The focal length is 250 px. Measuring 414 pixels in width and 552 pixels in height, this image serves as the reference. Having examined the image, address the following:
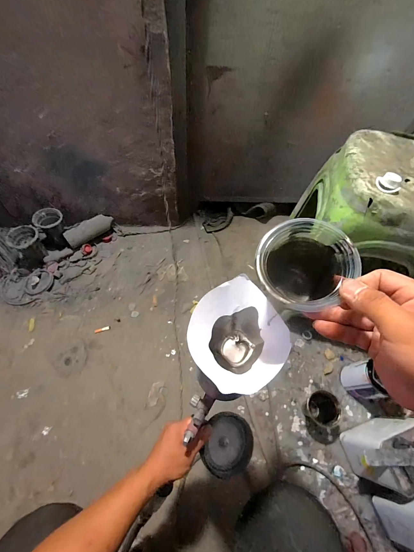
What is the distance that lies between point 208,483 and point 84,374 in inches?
18.19

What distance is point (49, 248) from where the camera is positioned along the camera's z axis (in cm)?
92.0

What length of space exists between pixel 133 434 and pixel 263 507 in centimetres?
40.8

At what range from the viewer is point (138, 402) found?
70.3cm

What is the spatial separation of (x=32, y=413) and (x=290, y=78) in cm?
125.1

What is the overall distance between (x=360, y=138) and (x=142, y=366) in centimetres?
83.6

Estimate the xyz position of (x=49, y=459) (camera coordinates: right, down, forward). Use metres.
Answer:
(-0.412, 0.480, 0.620)

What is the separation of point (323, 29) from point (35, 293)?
1188 millimetres

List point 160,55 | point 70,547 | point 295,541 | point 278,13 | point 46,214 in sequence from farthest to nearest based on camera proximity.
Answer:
point 46,214
point 278,13
point 160,55
point 295,541
point 70,547

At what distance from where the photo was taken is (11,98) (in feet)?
2.231

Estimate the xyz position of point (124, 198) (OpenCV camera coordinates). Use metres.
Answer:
(-0.319, -0.296, 0.968)

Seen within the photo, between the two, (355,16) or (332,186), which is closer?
(332,186)

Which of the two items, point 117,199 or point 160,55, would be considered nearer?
point 160,55

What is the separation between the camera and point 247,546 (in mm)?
359

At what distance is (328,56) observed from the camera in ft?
2.513

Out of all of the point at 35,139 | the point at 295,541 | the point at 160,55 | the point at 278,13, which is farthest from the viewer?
the point at 35,139

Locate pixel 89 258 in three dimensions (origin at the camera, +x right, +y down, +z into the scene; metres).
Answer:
(-0.458, -0.064, 0.963)

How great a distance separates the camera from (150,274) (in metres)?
0.946

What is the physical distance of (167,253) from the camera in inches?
39.67

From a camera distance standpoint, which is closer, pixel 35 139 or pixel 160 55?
pixel 160 55

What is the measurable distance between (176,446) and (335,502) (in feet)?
1.780

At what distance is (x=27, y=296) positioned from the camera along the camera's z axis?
857mm

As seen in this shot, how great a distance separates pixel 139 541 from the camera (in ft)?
1.770
